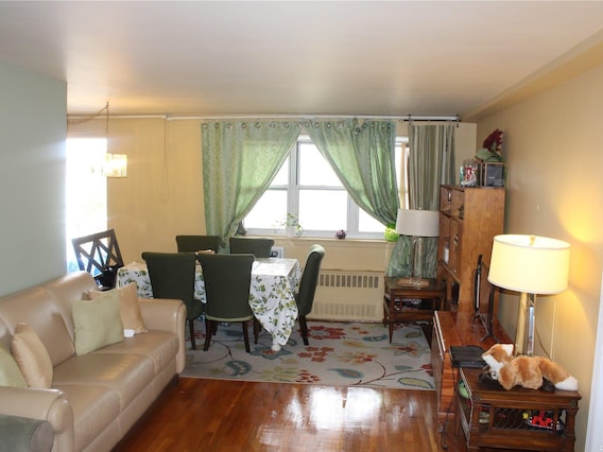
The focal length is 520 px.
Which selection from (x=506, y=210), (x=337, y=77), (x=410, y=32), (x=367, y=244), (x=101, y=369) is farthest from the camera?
(x=367, y=244)

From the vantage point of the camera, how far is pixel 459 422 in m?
3.40

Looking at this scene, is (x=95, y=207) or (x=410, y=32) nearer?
(x=410, y=32)

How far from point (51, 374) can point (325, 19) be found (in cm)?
237

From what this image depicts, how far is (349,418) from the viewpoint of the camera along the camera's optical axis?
3.59 meters

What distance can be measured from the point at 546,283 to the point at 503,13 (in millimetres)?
1469

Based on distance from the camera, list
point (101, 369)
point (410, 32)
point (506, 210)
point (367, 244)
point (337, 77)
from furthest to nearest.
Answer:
point (367, 244) → point (506, 210) → point (337, 77) → point (101, 369) → point (410, 32)

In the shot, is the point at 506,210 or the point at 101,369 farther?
the point at 506,210

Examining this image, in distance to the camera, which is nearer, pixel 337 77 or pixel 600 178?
pixel 600 178

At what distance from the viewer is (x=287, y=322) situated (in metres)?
4.79

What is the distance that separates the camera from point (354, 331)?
564cm

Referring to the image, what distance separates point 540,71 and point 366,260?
10.4 ft

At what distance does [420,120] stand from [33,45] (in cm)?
406

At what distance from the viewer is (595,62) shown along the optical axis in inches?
110

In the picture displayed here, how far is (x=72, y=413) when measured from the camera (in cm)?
248

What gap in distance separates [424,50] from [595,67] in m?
0.95

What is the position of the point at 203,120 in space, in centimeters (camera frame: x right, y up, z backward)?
(-115, 123, -607)

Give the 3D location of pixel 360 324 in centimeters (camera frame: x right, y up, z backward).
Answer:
(67, -112, -593)

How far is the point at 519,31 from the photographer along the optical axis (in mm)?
2471

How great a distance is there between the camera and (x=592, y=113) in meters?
2.91

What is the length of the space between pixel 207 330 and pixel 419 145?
9.89ft

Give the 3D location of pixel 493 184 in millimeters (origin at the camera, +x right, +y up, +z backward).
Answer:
(1603, 351, -4362)

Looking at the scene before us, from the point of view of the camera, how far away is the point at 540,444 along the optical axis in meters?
2.69
